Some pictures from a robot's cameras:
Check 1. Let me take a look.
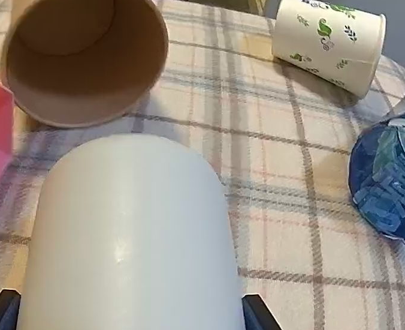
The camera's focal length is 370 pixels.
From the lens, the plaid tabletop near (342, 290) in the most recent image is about 16.7 centimetres away.
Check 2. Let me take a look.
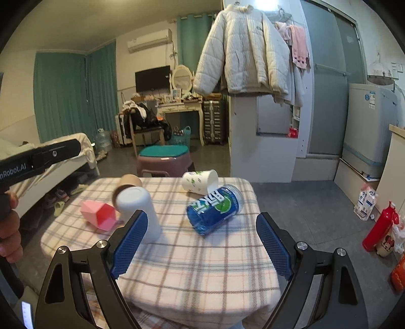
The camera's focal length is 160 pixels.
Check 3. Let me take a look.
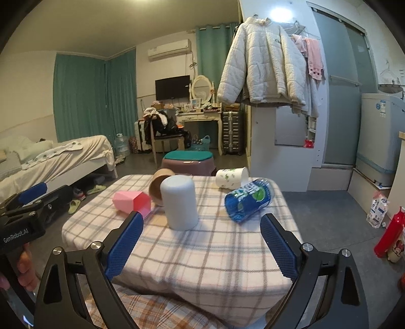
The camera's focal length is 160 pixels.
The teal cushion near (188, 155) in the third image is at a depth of 97.7 centimetres.
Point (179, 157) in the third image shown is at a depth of 96.5 centimetres.
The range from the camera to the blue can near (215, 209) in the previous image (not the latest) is 28.4 centimetres.
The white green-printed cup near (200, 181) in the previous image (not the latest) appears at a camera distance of 38.8 centimetres.
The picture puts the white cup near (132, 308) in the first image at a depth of 7.3 centimetres.
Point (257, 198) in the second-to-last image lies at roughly 118.8 centimetres from the camera.
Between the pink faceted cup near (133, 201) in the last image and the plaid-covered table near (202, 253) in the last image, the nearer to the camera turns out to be the plaid-covered table.
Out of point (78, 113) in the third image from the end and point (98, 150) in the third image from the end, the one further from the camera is point (78, 113) in the third image from the end.
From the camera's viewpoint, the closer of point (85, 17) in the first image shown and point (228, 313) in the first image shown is point (228, 313) in the first image shown.
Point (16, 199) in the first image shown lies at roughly 16.3 centimetres from the camera.
